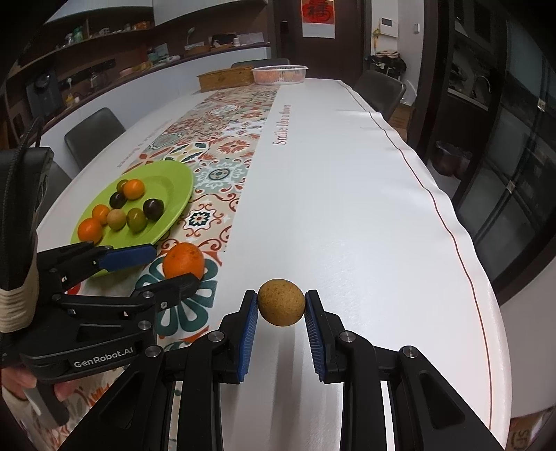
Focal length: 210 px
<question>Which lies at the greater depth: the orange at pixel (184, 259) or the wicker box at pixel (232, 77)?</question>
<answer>wicker box</answer>
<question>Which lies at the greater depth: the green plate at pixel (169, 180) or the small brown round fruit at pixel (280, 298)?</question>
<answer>green plate</answer>
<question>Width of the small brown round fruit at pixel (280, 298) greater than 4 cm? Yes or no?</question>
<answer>no</answer>
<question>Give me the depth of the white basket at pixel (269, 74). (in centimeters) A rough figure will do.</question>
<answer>73</answer>
